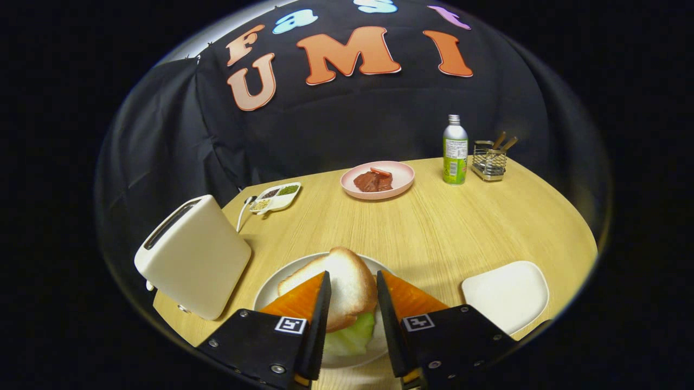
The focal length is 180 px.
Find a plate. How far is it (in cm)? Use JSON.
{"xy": [401, 169], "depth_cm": 52.5}
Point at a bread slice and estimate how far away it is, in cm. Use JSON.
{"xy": [353, 283], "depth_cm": 13.5}
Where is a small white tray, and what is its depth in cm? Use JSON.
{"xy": [280, 201], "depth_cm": 49.4}
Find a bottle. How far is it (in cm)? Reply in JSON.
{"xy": [454, 134], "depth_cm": 34.3}
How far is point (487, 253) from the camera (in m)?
0.211
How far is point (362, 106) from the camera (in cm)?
59.3
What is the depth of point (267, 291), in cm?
19.5
